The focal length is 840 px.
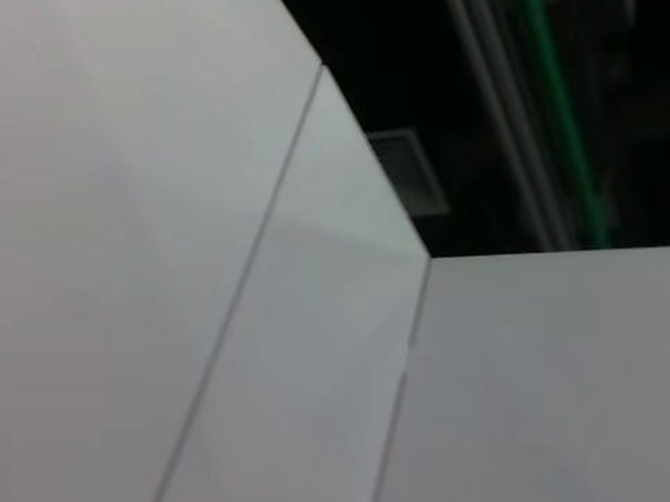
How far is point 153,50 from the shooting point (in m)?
0.682

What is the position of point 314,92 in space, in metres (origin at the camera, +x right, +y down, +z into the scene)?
(-0.023, -0.175, 0.927)

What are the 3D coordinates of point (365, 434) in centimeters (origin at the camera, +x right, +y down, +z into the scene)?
(3.6, 21.7, 100.4)

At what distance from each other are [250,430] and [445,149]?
2.050 metres

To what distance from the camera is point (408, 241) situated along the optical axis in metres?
1.158

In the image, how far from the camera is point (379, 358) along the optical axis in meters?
1.046

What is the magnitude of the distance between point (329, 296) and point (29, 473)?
1.418 feet

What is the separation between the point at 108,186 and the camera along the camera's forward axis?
0.635 m

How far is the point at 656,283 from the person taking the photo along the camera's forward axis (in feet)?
3.536

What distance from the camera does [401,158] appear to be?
2804 mm

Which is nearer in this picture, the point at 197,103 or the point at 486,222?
the point at 197,103

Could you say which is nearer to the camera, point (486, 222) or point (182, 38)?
point (182, 38)

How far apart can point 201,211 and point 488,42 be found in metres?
1.754

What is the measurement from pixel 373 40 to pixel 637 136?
3.109ft

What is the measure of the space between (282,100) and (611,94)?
2023mm

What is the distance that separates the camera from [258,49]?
824 millimetres

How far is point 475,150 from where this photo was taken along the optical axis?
2.709m

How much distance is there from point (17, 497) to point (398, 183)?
2418 millimetres

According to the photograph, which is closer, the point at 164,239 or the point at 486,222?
the point at 164,239

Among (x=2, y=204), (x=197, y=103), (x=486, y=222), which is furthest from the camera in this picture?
(x=486, y=222)

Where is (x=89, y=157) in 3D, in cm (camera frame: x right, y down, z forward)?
(-17.7, -6.8, 61.7)

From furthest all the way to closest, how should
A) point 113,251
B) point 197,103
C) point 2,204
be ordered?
point 197,103 > point 113,251 > point 2,204

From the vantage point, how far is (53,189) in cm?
58.8
